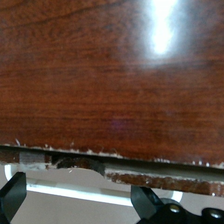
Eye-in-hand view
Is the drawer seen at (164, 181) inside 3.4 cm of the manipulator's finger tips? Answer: No
